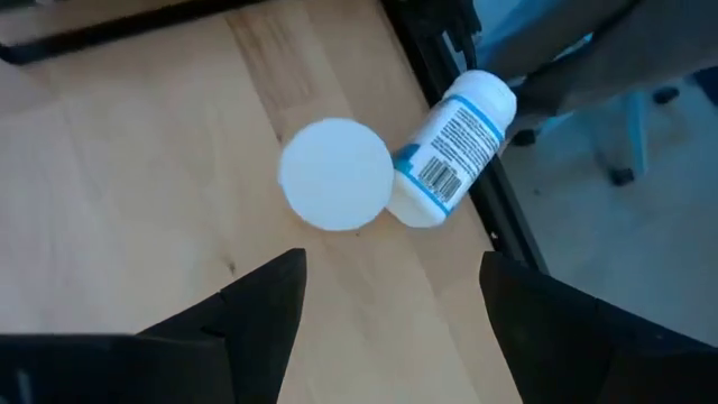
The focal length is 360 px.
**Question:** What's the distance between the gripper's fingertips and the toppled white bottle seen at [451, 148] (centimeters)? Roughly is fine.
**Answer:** Approx. 10 cm

